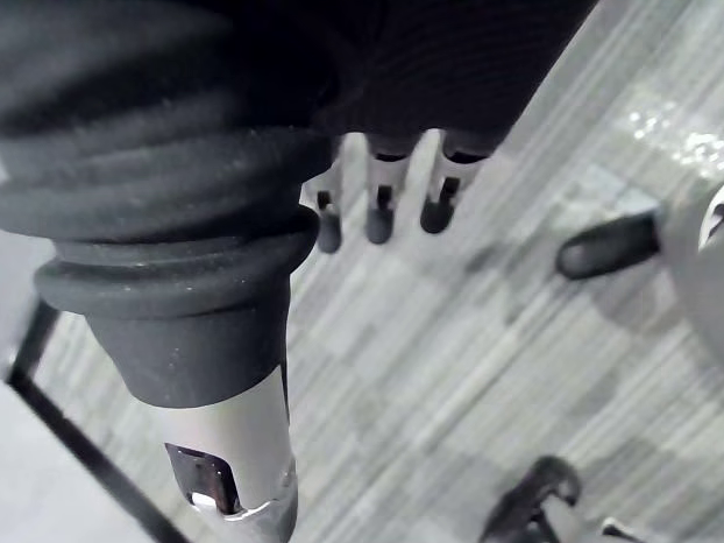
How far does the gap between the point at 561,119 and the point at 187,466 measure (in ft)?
1.857

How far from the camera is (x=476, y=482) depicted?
0.526m

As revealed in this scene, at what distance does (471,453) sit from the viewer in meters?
0.528

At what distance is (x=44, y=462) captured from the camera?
26.42 inches

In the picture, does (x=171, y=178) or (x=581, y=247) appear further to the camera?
(x=581, y=247)

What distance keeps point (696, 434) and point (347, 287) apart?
1.703 ft

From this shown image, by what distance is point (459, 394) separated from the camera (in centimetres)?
53.2

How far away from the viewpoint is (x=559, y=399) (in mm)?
496

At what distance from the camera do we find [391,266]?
557mm

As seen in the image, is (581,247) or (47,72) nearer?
(47,72)

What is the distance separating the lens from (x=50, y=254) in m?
0.685

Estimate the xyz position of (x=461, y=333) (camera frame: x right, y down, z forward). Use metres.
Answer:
(0.151, 0.095, 0.529)

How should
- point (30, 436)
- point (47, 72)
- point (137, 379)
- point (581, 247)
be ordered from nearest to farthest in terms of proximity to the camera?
1. point (47, 72)
2. point (137, 379)
3. point (581, 247)
4. point (30, 436)

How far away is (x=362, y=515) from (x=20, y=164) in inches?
27.87

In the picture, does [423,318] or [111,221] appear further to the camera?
[423,318]

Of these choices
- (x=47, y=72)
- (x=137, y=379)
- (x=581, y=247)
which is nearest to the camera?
(x=47, y=72)

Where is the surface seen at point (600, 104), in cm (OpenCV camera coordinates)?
(30.5, -21.4, 46.4)

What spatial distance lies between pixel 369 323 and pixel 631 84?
46.9 centimetres

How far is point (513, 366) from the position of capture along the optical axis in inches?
20.08

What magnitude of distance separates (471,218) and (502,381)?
0.803 ft

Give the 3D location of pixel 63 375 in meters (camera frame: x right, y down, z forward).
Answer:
(-0.718, 0.251, 0.810)

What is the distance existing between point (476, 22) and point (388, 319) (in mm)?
521

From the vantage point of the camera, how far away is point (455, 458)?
1.752ft
